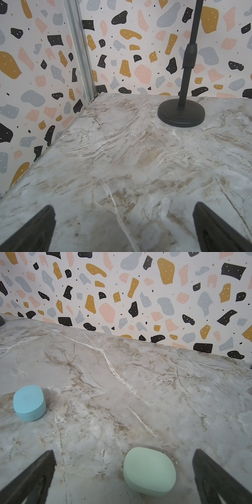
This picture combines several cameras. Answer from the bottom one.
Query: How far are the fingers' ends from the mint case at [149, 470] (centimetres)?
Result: about 8.6 cm
